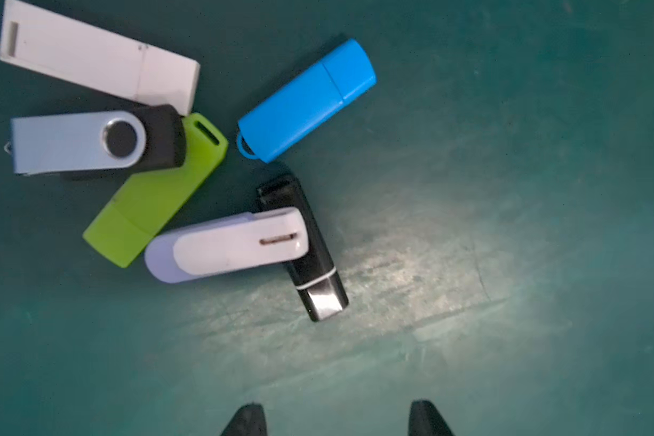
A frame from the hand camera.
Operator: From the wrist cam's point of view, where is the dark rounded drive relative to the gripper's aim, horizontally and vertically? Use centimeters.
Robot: left: 7 / up: 5
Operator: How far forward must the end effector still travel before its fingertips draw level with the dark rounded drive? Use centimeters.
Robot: 5
